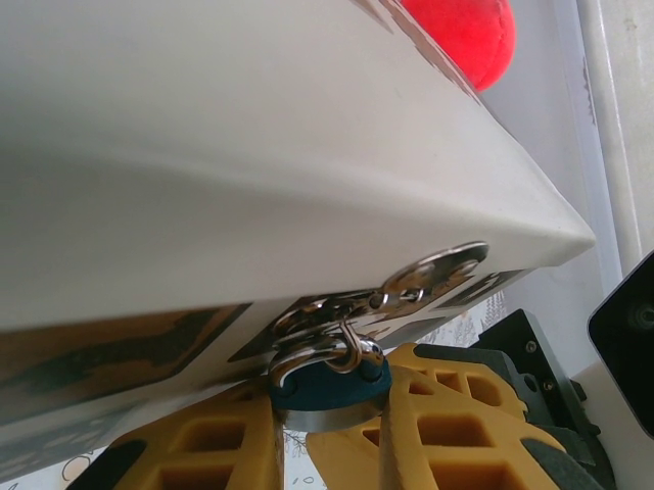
The 3D distance between the spot at (621,244) and the spot at (382,112) comes to 624 millimeters.
Looking at the spot at (382,112) and the spot at (530,119), what sits nearer the lens is the spot at (382,112).
Measured from the camera, the spot at (419,253) is 73 millimeters away.
The z-distance from the camera to the spot at (268,342) is 78 millimeters.
Measured in 3D, the distance from the spot at (345,265) to the spot at (530,119) is 635 millimeters.
The camera depth at the spot at (621,244) is 545 millimeters.
The spot at (345,265) sits 64 millimeters from the camera.
The segment joining the spot at (629,92) and the spot at (419,253) has a length of 617 millimeters.
